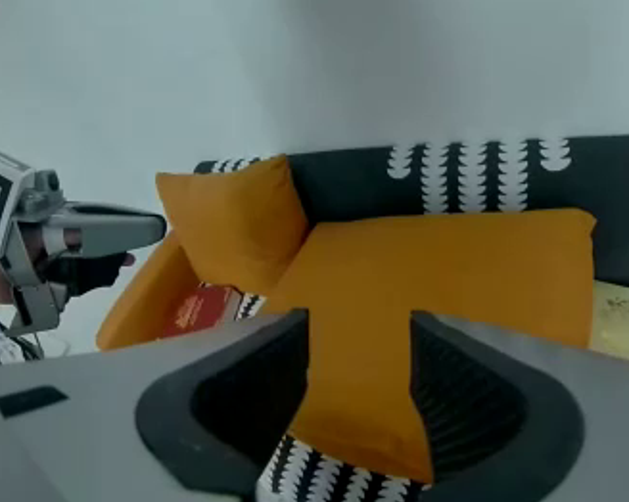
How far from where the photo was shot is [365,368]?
14.13 inches

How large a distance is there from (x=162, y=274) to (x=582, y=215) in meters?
1.068

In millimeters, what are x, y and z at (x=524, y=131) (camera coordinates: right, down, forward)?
(333, -173, 359)

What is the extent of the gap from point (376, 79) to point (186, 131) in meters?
0.628

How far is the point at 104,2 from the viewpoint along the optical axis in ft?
1.672

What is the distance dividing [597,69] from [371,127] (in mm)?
387

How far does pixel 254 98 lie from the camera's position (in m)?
0.571

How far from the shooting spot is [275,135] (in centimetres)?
63.4

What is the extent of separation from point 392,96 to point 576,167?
1.048 feet

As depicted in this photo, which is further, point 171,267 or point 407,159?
point 171,267

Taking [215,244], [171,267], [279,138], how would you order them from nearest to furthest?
[279,138] < [215,244] < [171,267]

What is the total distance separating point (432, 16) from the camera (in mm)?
281

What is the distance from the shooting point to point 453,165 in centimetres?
43.5

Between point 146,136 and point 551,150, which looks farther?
point 146,136

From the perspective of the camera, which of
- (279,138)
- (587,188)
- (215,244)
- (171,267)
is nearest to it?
(587,188)

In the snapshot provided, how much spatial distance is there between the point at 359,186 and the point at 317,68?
246 millimetres

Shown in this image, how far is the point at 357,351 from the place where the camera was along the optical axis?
381 mm

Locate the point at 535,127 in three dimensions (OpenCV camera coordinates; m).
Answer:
(0.344, -0.174, 0.343)

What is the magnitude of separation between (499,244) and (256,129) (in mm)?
568

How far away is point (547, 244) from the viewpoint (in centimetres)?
32.5

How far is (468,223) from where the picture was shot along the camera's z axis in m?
0.408

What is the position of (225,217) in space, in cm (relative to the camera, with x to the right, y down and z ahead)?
(-20.9, -7.2, 67.1)
